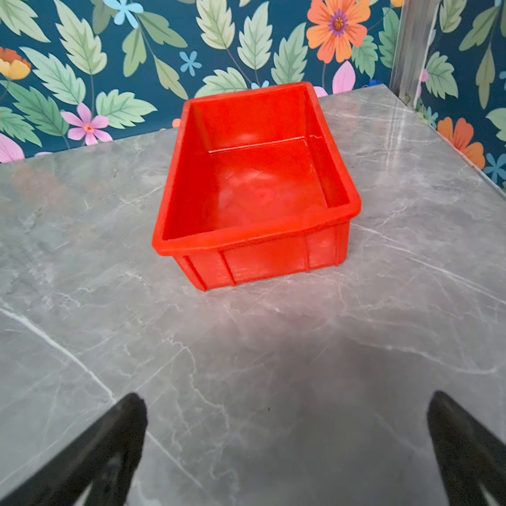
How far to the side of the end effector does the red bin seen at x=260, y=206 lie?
left by 0.015 m
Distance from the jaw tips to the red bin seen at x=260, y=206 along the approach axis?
approximately 0.193 m
